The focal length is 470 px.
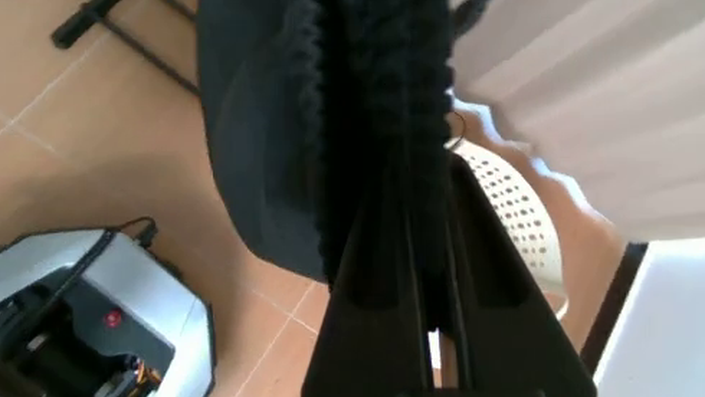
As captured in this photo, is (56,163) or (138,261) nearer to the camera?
(138,261)

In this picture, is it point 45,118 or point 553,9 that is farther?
point 45,118

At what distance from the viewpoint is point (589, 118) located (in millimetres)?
1183

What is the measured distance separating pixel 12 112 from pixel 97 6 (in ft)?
1.103

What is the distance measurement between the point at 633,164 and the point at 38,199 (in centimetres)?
151.0

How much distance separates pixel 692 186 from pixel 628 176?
166 millimetres

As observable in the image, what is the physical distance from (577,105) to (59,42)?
1.321 metres

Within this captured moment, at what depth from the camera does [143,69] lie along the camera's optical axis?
125.0 cm

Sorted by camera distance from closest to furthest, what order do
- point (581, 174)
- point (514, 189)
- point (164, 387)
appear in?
point (164, 387)
point (514, 189)
point (581, 174)

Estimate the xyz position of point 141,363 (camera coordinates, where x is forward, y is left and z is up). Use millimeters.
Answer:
(923, 400, -313)

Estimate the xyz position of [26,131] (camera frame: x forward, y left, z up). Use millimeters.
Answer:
(1155, 779, 161)

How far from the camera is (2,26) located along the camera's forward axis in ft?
3.863

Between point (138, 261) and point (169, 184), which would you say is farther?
point (169, 184)

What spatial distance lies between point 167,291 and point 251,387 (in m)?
0.399

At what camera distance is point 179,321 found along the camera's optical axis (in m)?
0.939

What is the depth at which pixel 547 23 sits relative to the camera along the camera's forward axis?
3.275ft

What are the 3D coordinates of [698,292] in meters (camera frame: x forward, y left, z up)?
(1.198, -0.928, -0.254)

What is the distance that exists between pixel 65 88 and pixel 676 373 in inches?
66.18

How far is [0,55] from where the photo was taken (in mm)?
1168

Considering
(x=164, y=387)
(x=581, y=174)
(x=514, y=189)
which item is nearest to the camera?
(x=164, y=387)

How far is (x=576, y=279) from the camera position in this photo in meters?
1.479

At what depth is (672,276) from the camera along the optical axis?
1.307 meters

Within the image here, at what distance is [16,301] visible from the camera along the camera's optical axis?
886 millimetres
